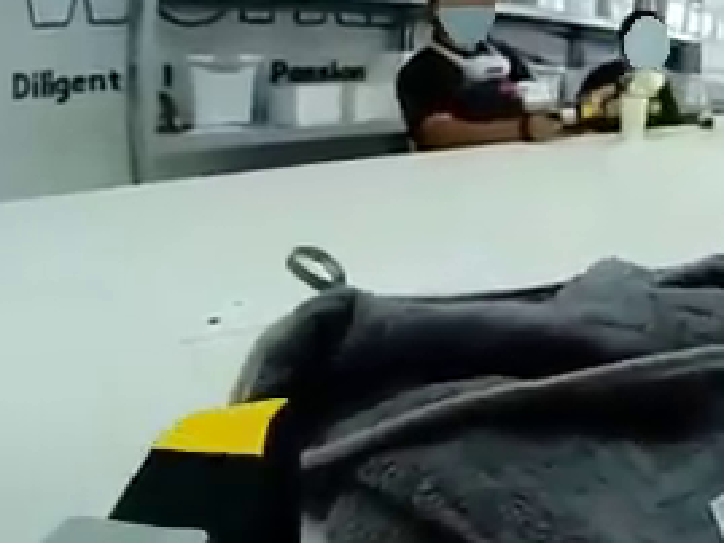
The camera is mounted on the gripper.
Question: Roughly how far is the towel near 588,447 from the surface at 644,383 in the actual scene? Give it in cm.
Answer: I get 3.3 cm.

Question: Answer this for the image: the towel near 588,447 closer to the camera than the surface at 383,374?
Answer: yes

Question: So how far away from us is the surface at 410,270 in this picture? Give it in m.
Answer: Approximately 0.519 m.

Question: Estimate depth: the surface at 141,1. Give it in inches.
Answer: That's 87.8 in.

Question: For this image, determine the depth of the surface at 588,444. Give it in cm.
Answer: About 17.9 cm.

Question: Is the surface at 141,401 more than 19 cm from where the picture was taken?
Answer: yes

